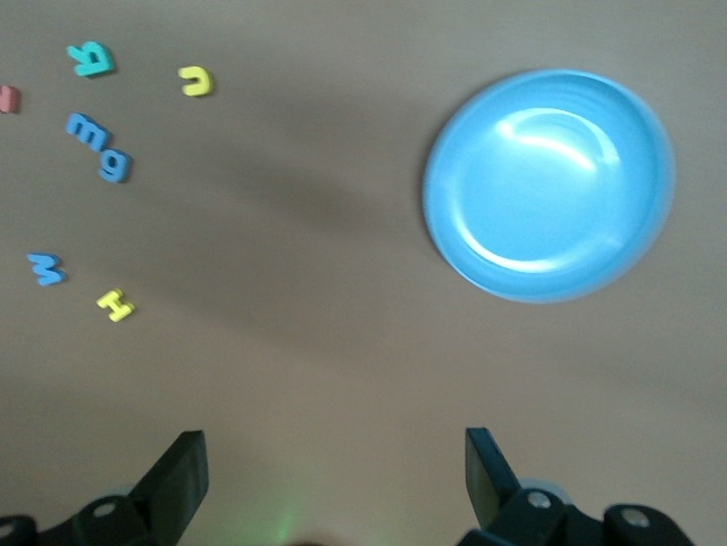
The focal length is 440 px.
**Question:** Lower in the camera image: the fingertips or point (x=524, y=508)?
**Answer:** In the camera image, point (x=524, y=508) appears lower than the fingertips.

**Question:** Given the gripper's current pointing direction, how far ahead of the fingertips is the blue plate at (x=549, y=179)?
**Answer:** Roughly 233 millimeters ahead of the tips.

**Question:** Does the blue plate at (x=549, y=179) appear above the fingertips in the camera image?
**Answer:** Yes.

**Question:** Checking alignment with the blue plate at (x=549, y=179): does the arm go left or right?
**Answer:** Right, as far as I can tell.

